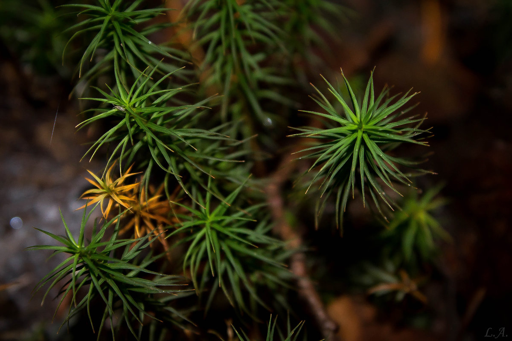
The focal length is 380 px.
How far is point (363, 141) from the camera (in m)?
0.049
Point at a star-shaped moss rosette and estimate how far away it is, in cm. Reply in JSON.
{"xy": [360, 145], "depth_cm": 4.9}
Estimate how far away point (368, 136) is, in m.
0.049
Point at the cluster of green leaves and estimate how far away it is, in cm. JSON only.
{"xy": [151, 128], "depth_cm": 4.9}
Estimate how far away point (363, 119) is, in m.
0.049
